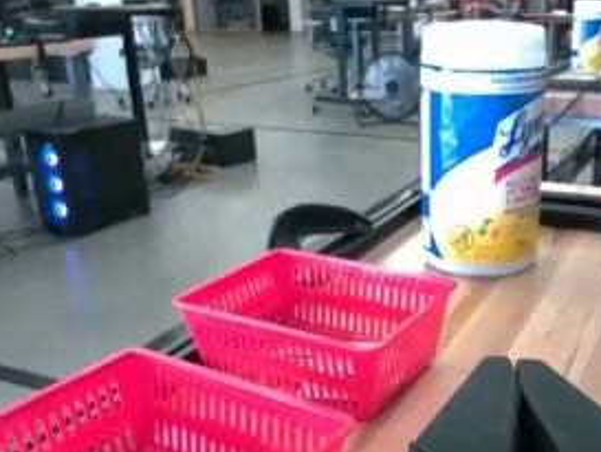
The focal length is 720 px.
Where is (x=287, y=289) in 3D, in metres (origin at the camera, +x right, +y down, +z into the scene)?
(-0.008, 0.050, 0.571)

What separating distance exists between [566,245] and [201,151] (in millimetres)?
3662

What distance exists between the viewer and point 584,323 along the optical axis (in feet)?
1.707

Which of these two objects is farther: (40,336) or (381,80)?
(381,80)

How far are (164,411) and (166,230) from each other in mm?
3201

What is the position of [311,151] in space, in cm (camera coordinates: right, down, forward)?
(9.7, -47.6, 473.4)

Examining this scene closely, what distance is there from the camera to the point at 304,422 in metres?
0.336

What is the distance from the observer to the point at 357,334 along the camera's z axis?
531 millimetres

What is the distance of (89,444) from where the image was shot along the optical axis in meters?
0.388

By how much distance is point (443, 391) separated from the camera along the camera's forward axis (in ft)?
1.474

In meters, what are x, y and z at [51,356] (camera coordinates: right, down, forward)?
(-0.769, 0.421, 2.465)

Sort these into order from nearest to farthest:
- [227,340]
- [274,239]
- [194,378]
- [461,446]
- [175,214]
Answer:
1. [461,446]
2. [194,378]
3. [227,340]
4. [274,239]
5. [175,214]

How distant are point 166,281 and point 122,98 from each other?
1.641m

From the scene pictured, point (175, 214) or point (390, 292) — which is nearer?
point (390, 292)

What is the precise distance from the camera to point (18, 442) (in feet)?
1.199

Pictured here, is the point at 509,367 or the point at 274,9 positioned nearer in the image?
the point at 509,367

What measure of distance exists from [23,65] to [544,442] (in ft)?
13.977

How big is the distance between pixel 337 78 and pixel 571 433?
5.300m

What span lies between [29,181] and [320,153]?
167.4 centimetres

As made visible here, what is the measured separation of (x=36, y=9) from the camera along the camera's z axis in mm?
3710

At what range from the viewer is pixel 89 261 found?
3.269m

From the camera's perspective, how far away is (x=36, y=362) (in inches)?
96.20

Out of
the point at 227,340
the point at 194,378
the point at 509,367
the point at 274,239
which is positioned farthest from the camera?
the point at 274,239
